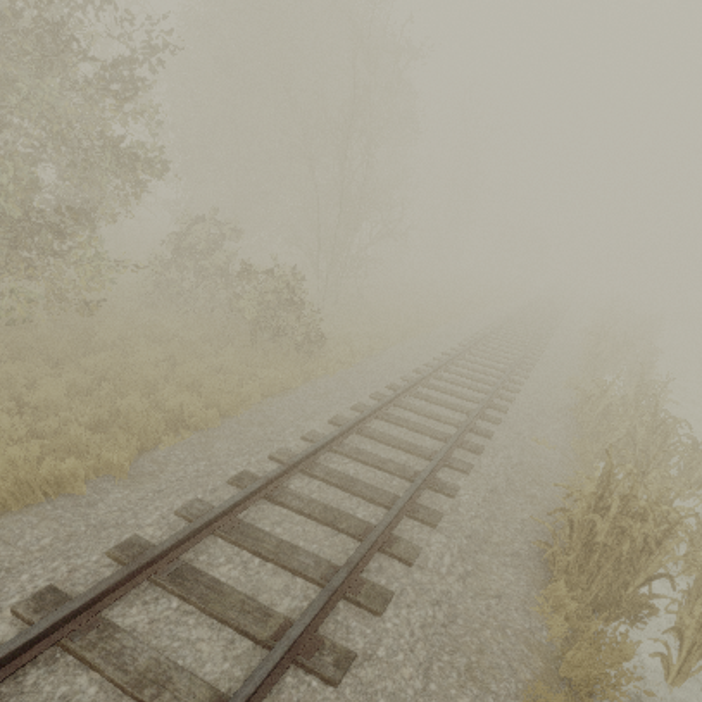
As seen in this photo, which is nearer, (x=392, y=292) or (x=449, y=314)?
(x=449, y=314)

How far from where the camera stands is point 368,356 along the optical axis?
15.8 metres

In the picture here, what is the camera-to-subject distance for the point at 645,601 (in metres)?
6.66

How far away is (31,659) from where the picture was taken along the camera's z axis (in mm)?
3666

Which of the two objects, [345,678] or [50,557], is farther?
[50,557]

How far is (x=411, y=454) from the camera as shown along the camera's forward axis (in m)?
8.96

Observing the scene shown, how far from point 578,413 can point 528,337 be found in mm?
9178

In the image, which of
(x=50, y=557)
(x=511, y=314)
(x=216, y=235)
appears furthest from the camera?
(x=511, y=314)

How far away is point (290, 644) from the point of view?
4.18 meters

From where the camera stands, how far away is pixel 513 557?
6.89 metres

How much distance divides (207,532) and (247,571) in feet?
2.15

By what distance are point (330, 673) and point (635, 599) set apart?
4.39 metres

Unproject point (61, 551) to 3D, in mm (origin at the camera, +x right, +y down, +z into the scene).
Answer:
(-2813, 1946, 5008)

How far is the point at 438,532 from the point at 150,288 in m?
12.8

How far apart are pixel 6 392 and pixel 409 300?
21.8 metres

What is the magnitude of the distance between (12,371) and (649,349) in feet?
77.4

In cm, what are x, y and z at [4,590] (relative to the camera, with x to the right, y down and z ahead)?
(-294, 204, 432)

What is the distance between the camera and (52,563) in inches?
188

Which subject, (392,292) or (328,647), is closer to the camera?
(328,647)

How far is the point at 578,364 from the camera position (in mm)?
20462

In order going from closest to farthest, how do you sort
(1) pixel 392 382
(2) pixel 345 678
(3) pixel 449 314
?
(2) pixel 345 678, (1) pixel 392 382, (3) pixel 449 314
